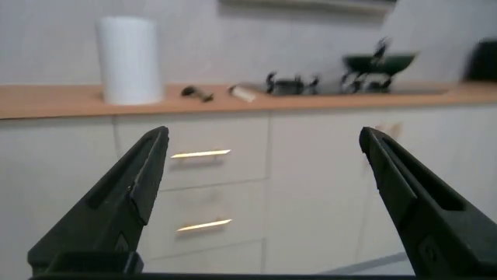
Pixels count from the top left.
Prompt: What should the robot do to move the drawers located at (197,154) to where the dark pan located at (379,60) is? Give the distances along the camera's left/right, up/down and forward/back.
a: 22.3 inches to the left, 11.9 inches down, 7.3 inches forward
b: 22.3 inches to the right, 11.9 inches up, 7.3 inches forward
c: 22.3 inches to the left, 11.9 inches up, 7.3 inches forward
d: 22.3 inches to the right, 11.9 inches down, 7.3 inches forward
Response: b

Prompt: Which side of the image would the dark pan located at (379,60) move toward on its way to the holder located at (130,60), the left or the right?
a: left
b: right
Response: a

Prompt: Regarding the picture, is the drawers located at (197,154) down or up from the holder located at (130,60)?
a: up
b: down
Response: b

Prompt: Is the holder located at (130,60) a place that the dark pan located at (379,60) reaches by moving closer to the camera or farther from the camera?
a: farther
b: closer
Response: b

